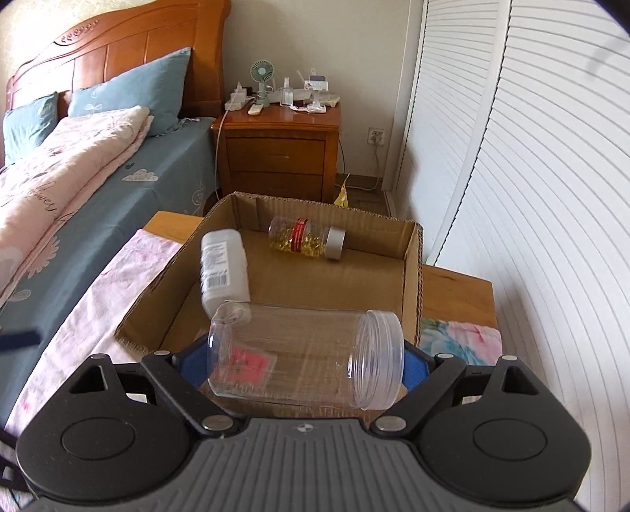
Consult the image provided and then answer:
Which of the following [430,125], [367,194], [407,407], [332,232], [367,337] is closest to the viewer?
[407,407]

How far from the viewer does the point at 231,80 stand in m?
1.148

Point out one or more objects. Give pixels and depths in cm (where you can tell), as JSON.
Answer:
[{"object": "cardboard box", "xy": [412, 276]}, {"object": "white bottle", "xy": [223, 264], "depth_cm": 27.0}]

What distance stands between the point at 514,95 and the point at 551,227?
269 mm

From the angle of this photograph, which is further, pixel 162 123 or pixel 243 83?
pixel 243 83

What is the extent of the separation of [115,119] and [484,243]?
48.27 inches

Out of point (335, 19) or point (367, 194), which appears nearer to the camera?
point (335, 19)

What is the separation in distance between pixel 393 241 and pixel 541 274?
252 millimetres

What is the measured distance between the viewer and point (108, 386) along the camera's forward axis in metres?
0.061

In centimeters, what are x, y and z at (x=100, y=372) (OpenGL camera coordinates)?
(-6.4, -3.3, -7.1)

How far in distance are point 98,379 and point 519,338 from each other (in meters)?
0.526

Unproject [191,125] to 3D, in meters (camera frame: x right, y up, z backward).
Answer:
(-0.454, 0.580, -1.017)

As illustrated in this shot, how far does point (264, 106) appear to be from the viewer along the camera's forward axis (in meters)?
1.077

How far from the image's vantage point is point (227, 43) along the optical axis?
1.017 meters

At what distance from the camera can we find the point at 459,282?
14.54 inches

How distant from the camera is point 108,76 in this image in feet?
3.125

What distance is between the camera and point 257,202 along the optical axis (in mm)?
381

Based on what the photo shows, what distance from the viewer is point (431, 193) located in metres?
0.930
